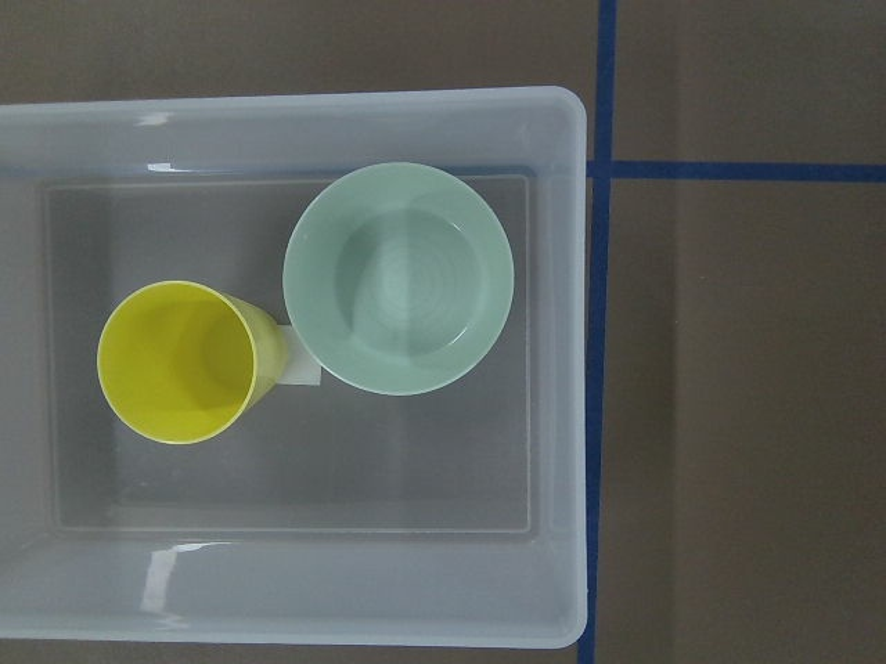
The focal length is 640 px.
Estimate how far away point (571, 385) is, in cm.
28.9
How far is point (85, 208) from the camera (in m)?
0.38
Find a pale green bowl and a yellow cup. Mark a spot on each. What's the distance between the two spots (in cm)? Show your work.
Pale green bowl: pixel (398, 269), depth: about 37.4 cm
Yellow cup: pixel (188, 353), depth: about 36.6 cm
Difference in the image plane: about 12.8 cm
Depth difference = 37.4 - 36.6 = 0.8 cm
Straight-line distance = sqrt(difference in the image plane^2 + depth difference^2) = sqrt(12.8^2 + 0.8^2) = 12.8 cm
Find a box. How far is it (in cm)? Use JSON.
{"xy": [349, 515], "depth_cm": 38.3}
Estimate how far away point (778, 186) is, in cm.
36.5
